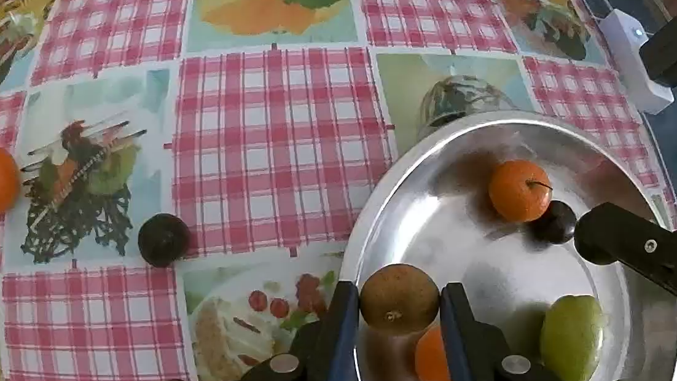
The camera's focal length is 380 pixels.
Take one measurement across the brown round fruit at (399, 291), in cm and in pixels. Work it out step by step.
Physical span ≈ 2.4 cm
Edge pixels: (399, 263), (399, 335)
Apparent span = 335 - 263 = 72 px
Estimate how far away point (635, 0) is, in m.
0.417
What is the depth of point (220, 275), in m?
0.163
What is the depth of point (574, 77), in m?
0.286
